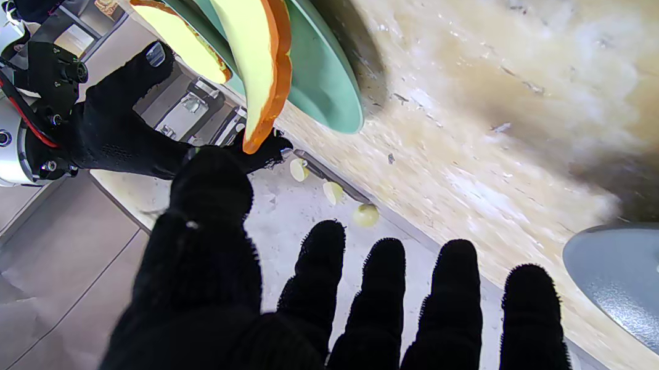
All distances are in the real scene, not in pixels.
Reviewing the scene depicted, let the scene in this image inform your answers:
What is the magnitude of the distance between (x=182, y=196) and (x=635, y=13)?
0.408ft

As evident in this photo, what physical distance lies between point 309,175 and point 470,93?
50.1cm

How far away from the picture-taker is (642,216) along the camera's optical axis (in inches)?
5.62

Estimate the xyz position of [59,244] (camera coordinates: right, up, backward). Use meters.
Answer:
(-0.552, -0.123, -0.704)

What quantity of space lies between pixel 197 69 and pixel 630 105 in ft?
1.789

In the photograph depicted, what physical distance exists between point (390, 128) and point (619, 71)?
17.5cm

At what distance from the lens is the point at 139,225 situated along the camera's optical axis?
691mm

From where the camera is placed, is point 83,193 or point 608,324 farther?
point 83,193

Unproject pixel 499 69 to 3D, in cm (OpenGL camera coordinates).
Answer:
(6.9, 4.7, -13.6)

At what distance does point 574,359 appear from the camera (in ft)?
1.463

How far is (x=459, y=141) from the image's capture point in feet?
0.681

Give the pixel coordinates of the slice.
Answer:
(262, 57)

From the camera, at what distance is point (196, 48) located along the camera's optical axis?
475 millimetres

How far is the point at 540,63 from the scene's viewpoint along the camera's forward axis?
119mm

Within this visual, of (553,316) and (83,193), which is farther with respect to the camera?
(83,193)

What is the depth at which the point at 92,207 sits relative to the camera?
72.2cm

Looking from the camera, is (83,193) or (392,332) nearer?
(392,332)

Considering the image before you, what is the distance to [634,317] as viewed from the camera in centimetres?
18.3
